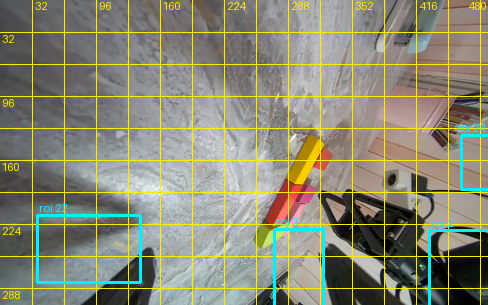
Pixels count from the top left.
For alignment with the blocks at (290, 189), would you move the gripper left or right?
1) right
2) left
1
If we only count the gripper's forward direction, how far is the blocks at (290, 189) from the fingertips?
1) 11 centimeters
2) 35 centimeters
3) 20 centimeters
1
